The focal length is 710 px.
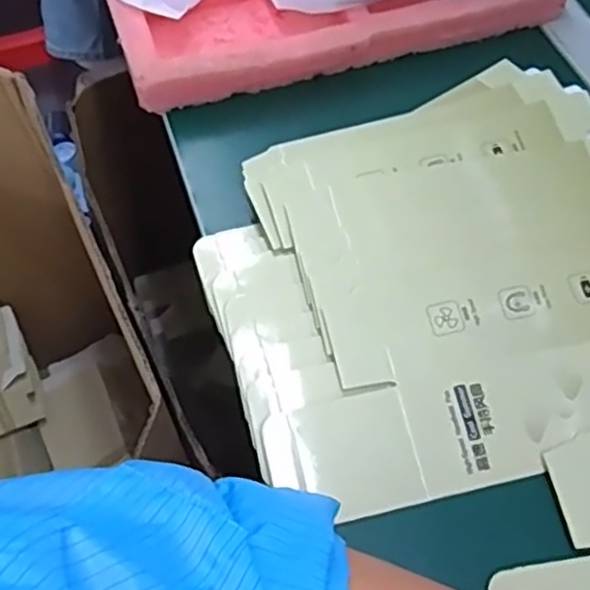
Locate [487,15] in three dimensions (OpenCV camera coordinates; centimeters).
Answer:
(14.2, -20.6, 52.7)

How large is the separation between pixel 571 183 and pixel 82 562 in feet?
1.14

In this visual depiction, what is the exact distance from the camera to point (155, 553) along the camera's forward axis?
0.26 metres

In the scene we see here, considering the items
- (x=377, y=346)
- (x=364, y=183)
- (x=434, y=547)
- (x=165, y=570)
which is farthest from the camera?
(x=364, y=183)

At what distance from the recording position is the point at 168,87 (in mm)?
491

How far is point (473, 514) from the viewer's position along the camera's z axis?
0.35 metres

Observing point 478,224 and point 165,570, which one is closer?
point 165,570

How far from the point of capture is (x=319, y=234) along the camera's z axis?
417 millimetres

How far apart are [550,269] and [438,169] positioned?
92mm

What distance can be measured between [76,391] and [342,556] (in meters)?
0.84

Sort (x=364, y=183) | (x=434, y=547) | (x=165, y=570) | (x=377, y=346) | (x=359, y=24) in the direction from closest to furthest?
(x=165, y=570)
(x=434, y=547)
(x=377, y=346)
(x=364, y=183)
(x=359, y=24)

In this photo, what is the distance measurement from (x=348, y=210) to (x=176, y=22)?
0.716 ft

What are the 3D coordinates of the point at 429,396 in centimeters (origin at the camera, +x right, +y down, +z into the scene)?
(7.1, 5.4, 37.6)

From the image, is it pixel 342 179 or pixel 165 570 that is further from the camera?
pixel 342 179

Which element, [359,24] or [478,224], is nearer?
[478,224]

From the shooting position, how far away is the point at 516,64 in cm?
53.0

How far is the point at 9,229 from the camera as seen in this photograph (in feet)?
3.20

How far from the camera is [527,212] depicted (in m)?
0.42

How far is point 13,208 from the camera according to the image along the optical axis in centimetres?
95.0

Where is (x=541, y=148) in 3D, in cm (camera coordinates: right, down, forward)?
(15.4, -9.2, 44.7)

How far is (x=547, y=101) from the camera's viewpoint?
1.515ft

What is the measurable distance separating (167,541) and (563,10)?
0.50 metres

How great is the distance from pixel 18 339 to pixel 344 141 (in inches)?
29.74
